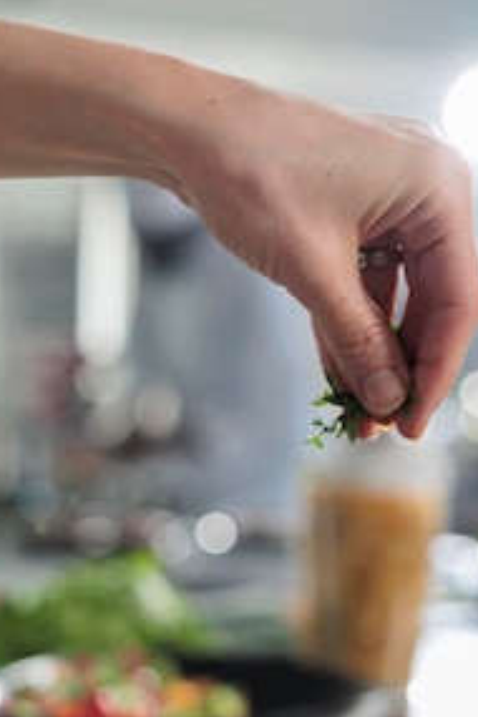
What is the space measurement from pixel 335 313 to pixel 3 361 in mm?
9725

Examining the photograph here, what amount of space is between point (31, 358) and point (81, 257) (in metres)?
0.74

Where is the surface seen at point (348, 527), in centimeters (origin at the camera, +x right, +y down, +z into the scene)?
(12, 19, 192)

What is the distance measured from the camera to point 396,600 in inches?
76.3

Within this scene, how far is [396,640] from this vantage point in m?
1.95

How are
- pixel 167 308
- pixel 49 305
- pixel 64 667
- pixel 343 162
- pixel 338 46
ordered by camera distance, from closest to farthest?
1. pixel 343 162
2. pixel 64 667
3. pixel 167 308
4. pixel 338 46
5. pixel 49 305

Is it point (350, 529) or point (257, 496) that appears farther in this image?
point (257, 496)

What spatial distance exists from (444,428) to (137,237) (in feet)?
10.3

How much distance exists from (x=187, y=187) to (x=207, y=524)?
269cm

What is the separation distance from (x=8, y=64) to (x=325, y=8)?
7293 mm

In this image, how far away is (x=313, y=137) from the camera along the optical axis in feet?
2.62

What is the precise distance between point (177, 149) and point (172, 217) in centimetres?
511

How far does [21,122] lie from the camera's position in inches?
32.4

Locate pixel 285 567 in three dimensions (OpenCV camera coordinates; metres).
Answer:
(0.09, 0.39, 3.19)

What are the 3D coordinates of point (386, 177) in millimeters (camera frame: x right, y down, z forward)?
(69, -85, 805)

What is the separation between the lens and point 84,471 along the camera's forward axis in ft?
17.0

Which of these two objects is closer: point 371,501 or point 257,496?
point 371,501

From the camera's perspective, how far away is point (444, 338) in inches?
33.8

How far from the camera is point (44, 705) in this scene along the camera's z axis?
5.30ft

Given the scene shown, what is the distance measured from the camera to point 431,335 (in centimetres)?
86

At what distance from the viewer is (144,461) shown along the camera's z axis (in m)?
4.75

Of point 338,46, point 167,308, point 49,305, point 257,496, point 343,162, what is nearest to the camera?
point 343,162

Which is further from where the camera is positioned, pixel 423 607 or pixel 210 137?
pixel 423 607
